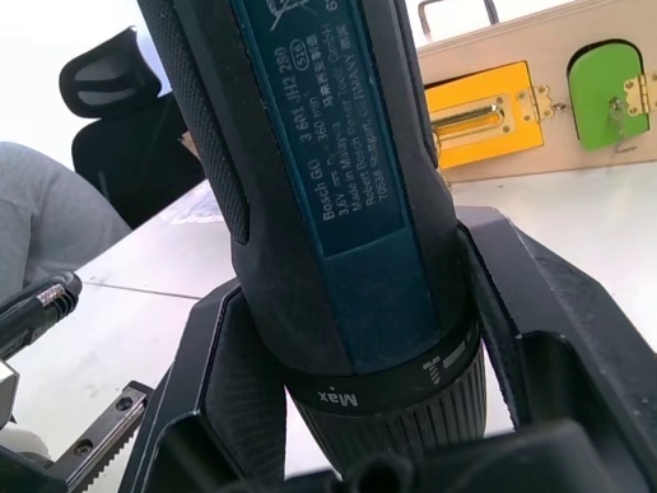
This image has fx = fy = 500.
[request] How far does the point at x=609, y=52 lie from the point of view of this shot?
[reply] Looks like 318 mm.
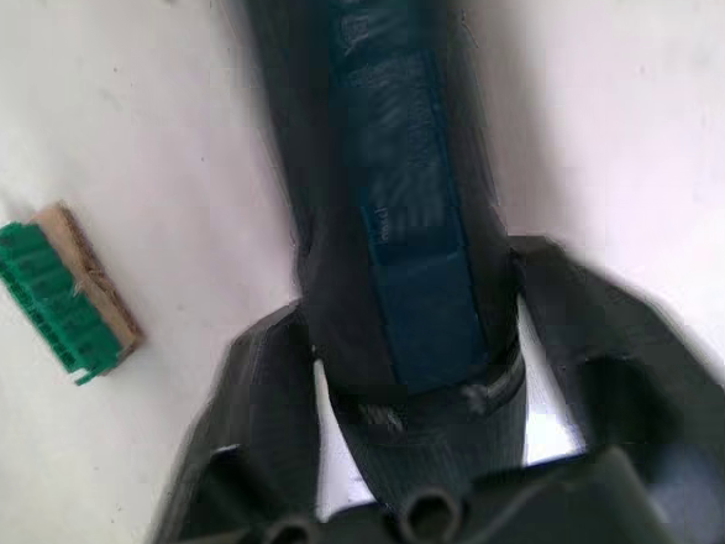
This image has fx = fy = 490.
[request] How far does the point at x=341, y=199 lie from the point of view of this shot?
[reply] Looks like 73 mm.
